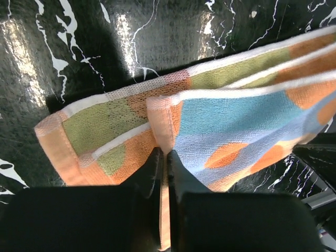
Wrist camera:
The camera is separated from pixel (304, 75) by 170 mm.
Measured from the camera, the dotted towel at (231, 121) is 164 mm away.
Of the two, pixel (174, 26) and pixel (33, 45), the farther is pixel (174, 26).
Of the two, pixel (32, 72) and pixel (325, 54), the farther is pixel (325, 54).
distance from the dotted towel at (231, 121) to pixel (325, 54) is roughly 99 mm
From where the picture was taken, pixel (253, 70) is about 158 mm away.
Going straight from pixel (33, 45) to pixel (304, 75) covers 196 mm.
